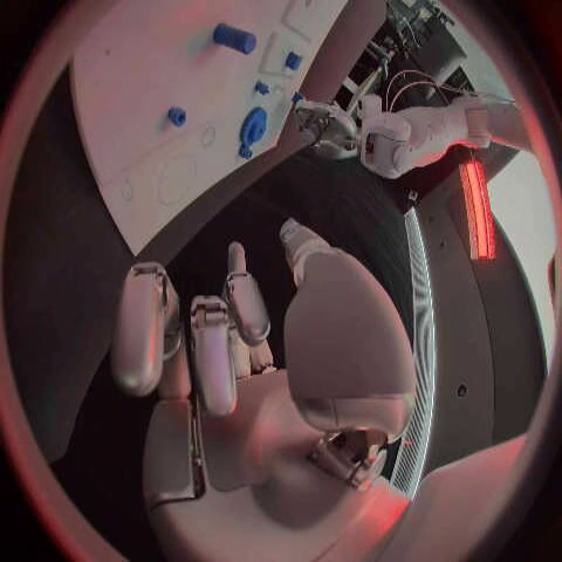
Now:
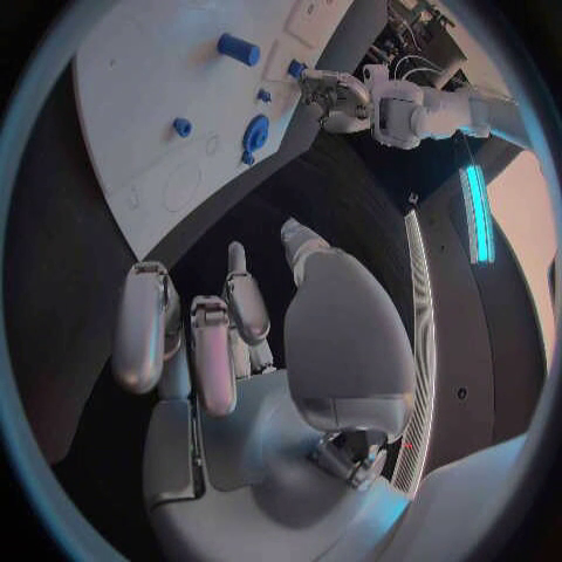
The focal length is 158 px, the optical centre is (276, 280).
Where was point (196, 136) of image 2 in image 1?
[191, 126]
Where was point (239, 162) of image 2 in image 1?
[236, 155]
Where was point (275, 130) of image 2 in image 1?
[273, 124]
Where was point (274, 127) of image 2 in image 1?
[272, 120]
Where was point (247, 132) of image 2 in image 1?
[244, 125]
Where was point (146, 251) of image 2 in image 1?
[142, 245]
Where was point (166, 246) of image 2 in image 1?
[162, 241]
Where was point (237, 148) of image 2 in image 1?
[234, 140]
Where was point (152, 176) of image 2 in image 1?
[146, 166]
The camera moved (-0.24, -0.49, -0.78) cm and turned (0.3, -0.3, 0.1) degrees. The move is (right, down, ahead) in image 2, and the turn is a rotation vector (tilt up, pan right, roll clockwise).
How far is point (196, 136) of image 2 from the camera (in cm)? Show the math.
Same point in image 1: (191, 126)
Lens distortion: too large to triangulate
Depth by eye ≈ 14.3 cm
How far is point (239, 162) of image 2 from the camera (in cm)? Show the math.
Same point in image 1: (236, 155)
Lens distortion: too large to triangulate
Depth by eye ≈ 26.9 cm
